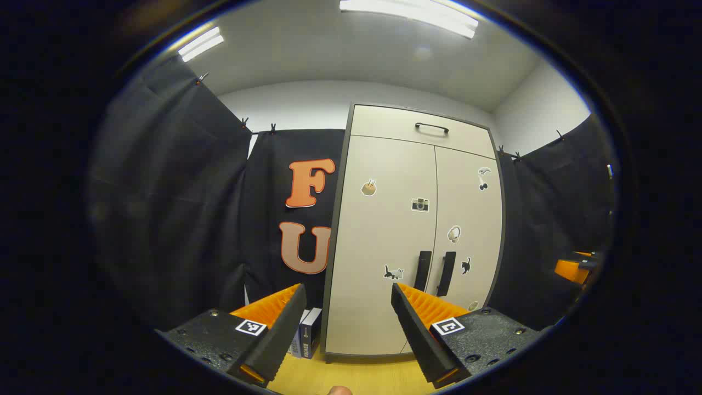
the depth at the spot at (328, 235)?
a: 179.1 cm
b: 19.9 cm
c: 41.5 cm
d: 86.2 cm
d
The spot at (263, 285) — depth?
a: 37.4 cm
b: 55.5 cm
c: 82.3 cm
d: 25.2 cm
c
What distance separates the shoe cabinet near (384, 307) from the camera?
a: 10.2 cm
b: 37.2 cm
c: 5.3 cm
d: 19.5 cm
b
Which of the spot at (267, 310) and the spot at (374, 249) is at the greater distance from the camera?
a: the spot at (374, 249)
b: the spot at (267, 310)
a
